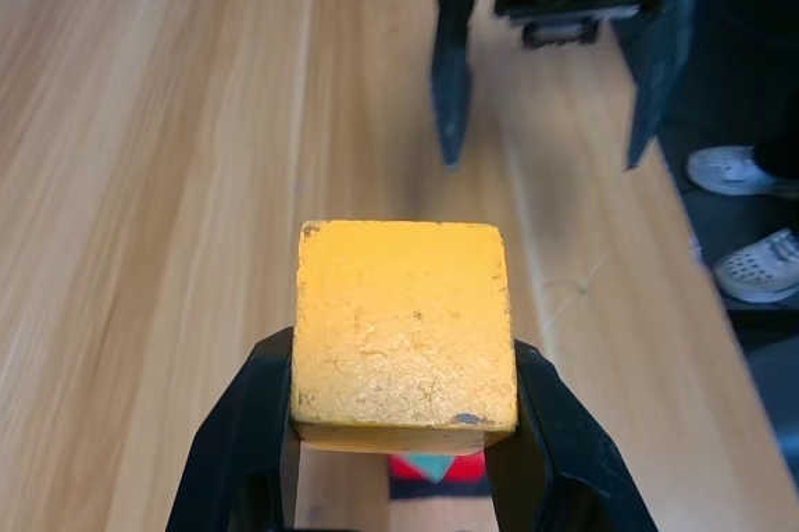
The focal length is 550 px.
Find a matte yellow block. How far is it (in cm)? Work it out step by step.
Pixel: (402, 332)
Endpoints: (294, 335), (514, 339)
Apparent span = √((514 − 294)² + (339 − 335)²) = 220 px
Real span ≈ 3.9 cm
Depth = focal length × real span / apparent span = 550 × 3.9 / 220 = 9.8 cm
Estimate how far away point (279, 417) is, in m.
0.088
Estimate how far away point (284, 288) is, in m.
0.330
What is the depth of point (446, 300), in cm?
9.8
